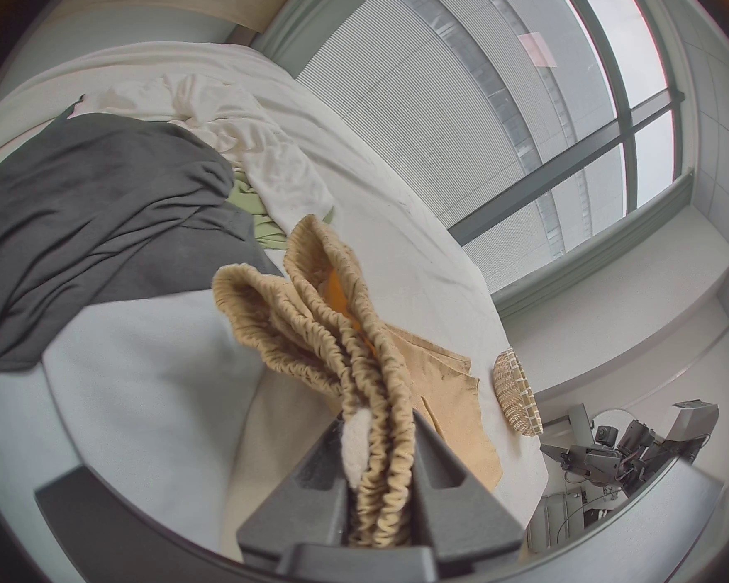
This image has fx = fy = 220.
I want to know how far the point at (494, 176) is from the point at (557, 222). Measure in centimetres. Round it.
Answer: Best guess: 68 centimetres.
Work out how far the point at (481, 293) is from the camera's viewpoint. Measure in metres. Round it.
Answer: It's about 1.03 metres away.
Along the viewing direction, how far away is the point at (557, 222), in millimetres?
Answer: 1209 millimetres or so.
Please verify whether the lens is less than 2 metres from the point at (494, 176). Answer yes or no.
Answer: Yes
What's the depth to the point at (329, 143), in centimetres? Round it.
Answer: Depth: 49 centimetres.
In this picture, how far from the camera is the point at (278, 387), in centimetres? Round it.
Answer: 16 centimetres.
